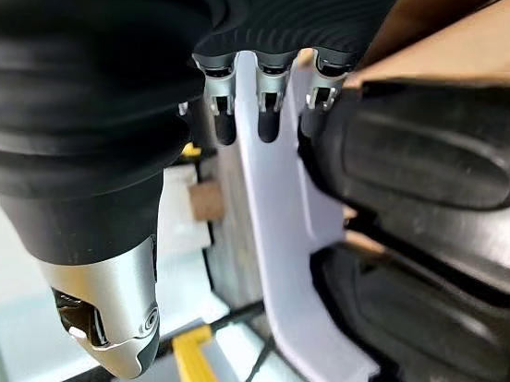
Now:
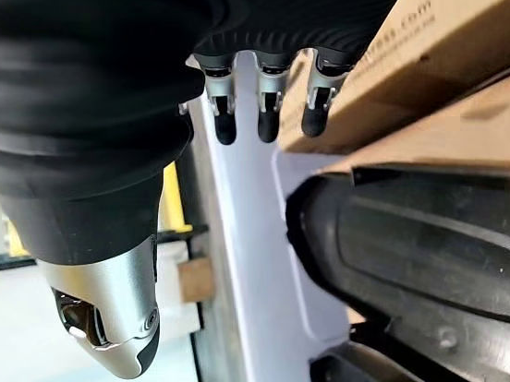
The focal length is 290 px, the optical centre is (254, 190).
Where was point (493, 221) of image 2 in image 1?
[470, 130]
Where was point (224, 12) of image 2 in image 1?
on the gripper
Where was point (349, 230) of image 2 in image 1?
[352, 144]
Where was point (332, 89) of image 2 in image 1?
on the gripper
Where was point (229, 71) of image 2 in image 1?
on the gripper
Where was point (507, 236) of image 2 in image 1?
[479, 142]
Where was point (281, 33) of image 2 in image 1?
on the gripper
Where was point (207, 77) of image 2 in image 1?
on the gripper
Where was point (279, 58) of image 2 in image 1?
on the gripper
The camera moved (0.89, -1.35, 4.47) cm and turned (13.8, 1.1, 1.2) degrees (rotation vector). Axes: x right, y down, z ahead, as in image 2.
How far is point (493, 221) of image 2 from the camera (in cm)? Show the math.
Same point in image 1: (470, 130)
Lens distortion: small
With the camera's turn undone = (470, 130) rotated by (-13.8, -1.1, -1.2) degrees = (456, 197)
Shift in x = 456 - 493 = -37 px
Pixels from centre = 456 - 254 = 202 px
Depth = (focal length · move right - pixels from centre · move ahead) / shift = (290 · 0.89 - 202 · 4.47) / (-37) = (258.1 - 902.94) / (-37) = -644.84 / (-37) = 17.4 cm
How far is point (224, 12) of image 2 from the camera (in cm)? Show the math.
Same point in image 1: it moves with the camera, so can't triangulate
Depth ≈ 6.1 cm
